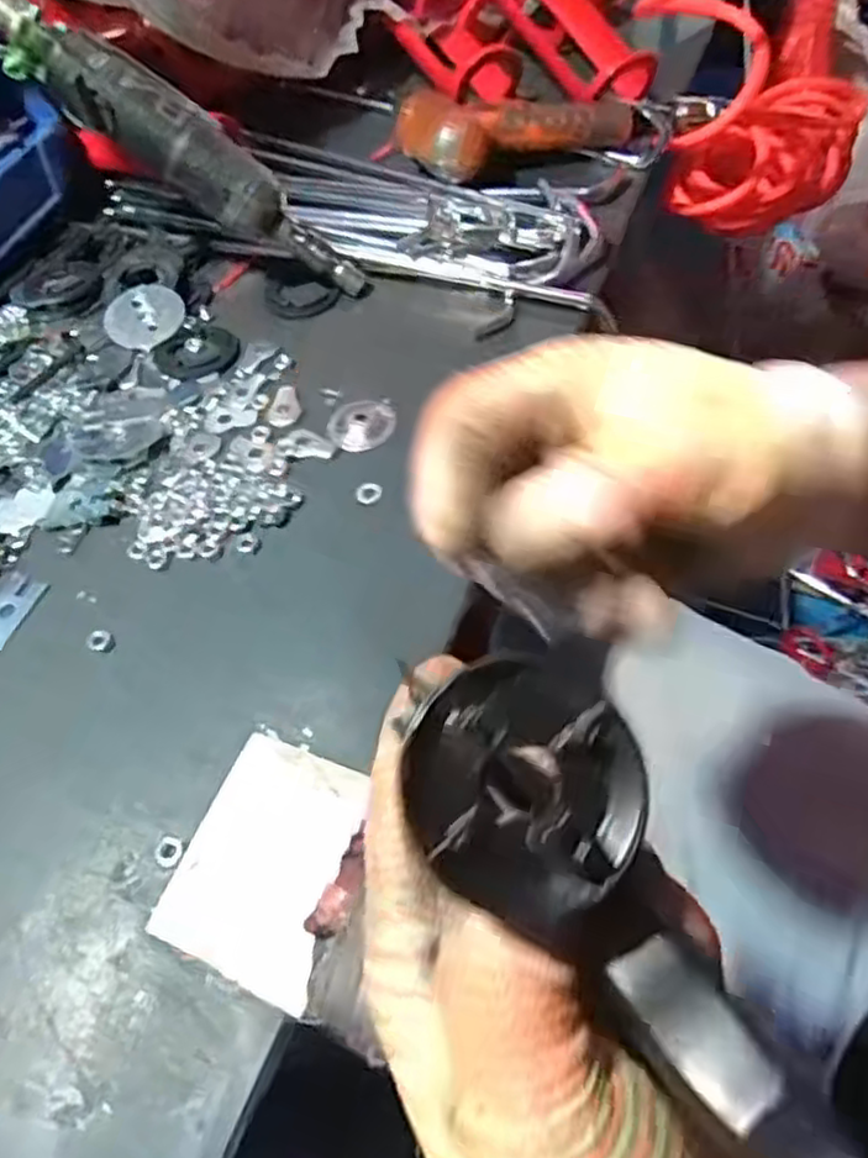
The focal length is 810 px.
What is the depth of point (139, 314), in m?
0.48
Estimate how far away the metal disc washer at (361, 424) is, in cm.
41.0
